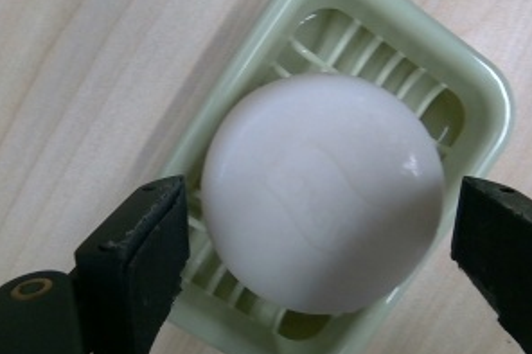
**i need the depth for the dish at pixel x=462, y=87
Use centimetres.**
Estimated at 12.5 centimetres.

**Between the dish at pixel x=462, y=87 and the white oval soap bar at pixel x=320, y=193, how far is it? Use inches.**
Looks like 2.5 inches.

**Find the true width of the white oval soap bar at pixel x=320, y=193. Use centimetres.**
About 6.1 centimetres, judging by the image.

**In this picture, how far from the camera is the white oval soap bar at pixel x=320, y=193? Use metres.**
Its depth is about 0.098 metres.

